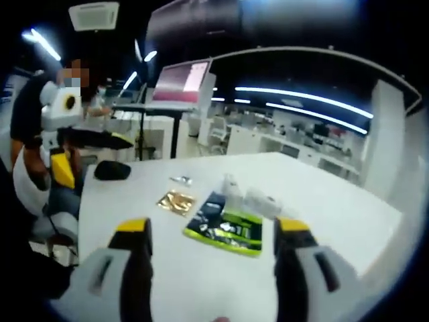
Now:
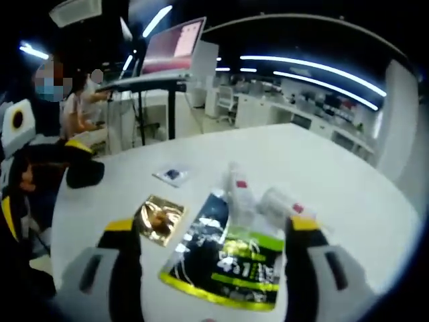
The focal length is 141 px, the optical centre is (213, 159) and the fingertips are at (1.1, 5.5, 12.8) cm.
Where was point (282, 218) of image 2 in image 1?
[261, 205]
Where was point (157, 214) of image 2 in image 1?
[176, 200]
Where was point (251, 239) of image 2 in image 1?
[241, 216]
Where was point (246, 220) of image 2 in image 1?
[237, 204]
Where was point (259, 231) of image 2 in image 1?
[247, 213]
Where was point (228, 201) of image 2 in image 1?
[224, 196]
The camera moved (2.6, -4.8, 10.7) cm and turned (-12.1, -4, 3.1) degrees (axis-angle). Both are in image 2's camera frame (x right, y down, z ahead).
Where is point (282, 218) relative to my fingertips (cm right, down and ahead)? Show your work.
In image 1: (261, 205)
Lens distortion: too large to triangulate
Depth by eye ≈ 16.1 cm
Right of the camera ≈ 9.4 cm
Down from the camera ≈ 8.0 cm
Offset = (right, down, depth) - fingertips = (9.4, 8.0, 16.1) - (1.1, 5.5, 12.8) = (8.3, 2.5, 3.3) cm
Between the fingers? no
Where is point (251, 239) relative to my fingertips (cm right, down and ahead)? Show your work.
In image 1: (241, 216)
Lens distortion: too large to triangulate
Depth by eye ≈ 14.3 cm
Right of the camera ≈ 4.5 cm
Down from the camera ≈ 9.6 cm
Offset = (right, down, depth) - fingertips = (4.5, 9.6, 14.3) - (1.1, 5.5, 12.8) = (3.4, 4.1, 1.5) cm
Between the fingers? no
